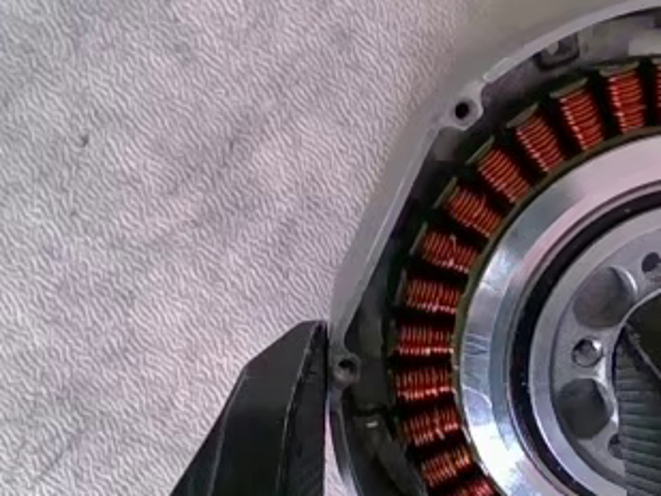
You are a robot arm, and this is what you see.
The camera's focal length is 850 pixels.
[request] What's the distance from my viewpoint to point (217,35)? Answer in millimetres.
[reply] 117 mm
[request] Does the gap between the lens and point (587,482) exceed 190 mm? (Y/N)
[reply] N
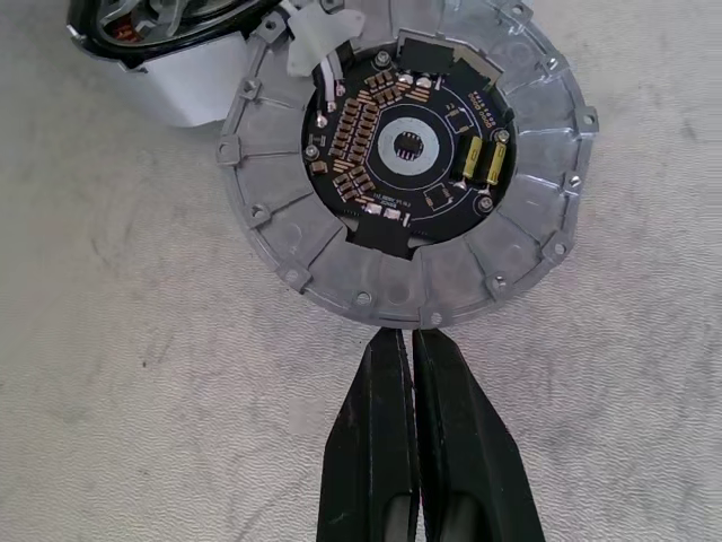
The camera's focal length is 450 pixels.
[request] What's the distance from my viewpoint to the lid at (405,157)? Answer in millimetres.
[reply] 116 mm
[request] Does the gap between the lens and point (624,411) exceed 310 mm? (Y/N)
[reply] N
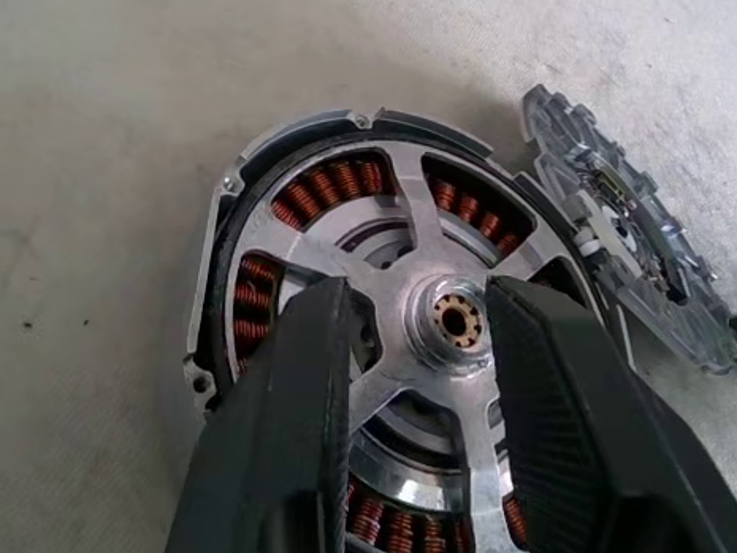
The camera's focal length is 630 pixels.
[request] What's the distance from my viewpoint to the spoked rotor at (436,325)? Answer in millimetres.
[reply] 118 mm
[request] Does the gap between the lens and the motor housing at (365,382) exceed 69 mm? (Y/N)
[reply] Y
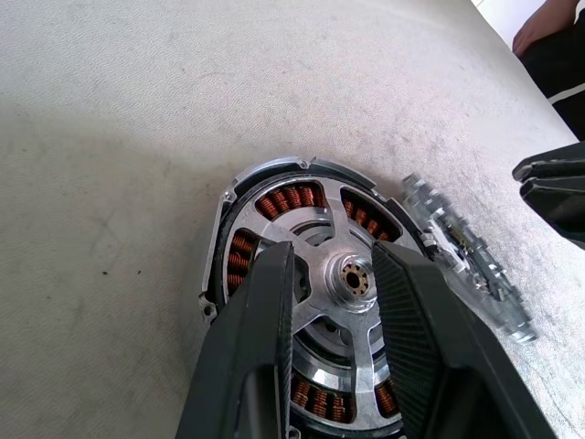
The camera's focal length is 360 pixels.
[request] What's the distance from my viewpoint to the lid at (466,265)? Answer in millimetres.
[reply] 149 mm
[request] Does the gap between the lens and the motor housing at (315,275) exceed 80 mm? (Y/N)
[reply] Y
